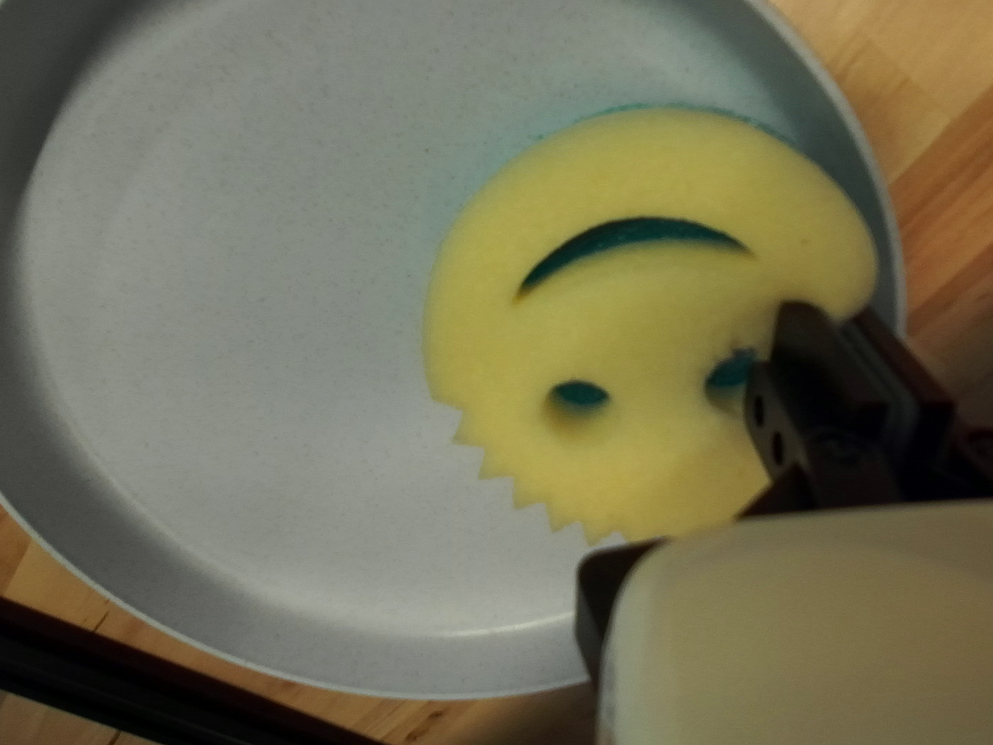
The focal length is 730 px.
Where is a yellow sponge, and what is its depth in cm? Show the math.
Position in the image: (658, 318)
Edges: (527, 505), (737, 119)
Apparent size = √((737 - 527)² + (505 - 119)²) = 439 px
Actual size ≈ 9.5 cm
Distance = focal length · actual size / apparent size = 730 · 9.5 / 439 = 15.8 cm
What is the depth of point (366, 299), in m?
0.199
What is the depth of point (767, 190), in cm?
13.6
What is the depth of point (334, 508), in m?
0.239
